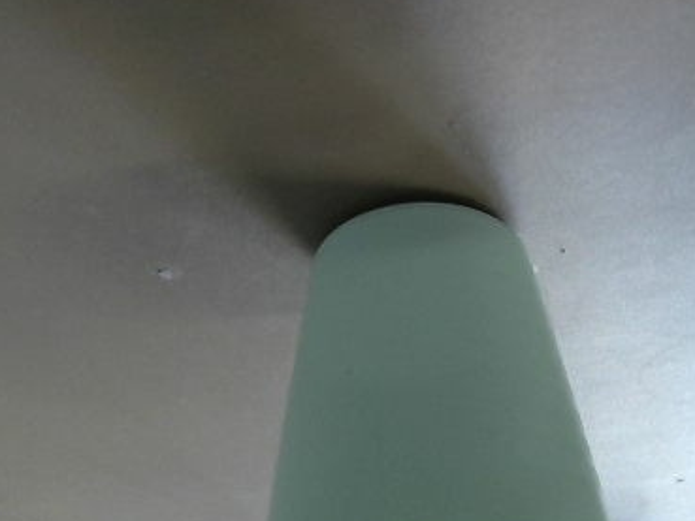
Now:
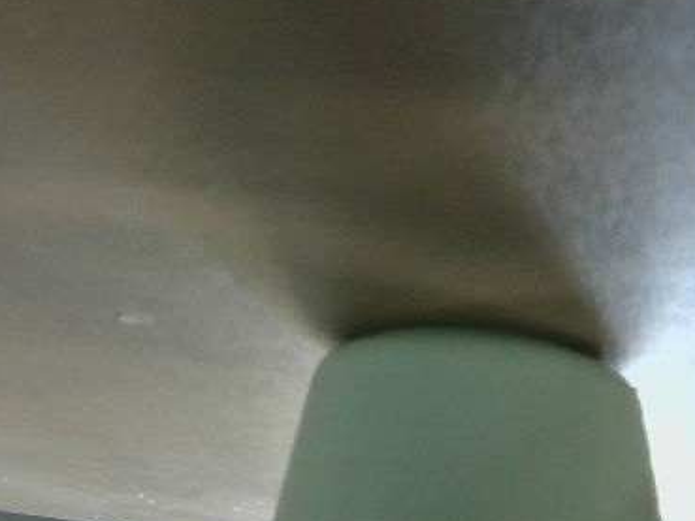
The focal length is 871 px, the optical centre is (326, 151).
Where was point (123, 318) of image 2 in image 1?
[164, 275]
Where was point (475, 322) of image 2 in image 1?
[363, 204]
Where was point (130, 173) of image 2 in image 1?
[122, 122]
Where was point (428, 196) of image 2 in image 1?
[269, 92]
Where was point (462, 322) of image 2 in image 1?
[355, 207]
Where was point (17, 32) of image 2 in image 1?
[46, 36]
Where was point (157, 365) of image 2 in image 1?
[205, 334]
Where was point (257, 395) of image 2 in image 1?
[285, 355]
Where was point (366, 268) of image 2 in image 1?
[273, 167]
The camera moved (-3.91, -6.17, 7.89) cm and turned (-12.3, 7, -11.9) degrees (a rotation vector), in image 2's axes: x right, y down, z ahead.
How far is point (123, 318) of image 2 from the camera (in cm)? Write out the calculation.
In image 1: (164, 275)
Lens distortion: small
With the camera's turn undone = (164, 275) rotated by (12.3, -7, 11.9) degrees = (49, 41)
Disparity in y = 41 - 318 = -277 px
Pixels from centre = 41 - 151 = -110 px
Depth = (focal length * move down - pixels from centre * move ahead) / disparity = (871 * (-6.17) - (-110) * 7.89) / (-277) = (-5374.07 - (-867.9)) / (-277) = -4506.17 / (-277) = 16.3 cm
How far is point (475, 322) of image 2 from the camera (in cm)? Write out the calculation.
In image 1: (363, 204)
Lens distortion: small
With the camera's turn undone = (363, 204) rotated by (12.3, -7, 11.9) degrees = (264, 12)
Disparity in y = 12 - 322 = -310 px
Pixels from centre = 12 - 151 = -139 px
Depth = (focal length * move down - pixels from centre * move ahead) / disparity = (871 * (-6.17) - (-139) * 7.89) / (-310) = (-5374.07 - (-1096.71)) / (-310) = -4277.36 / (-310) = 13.8 cm
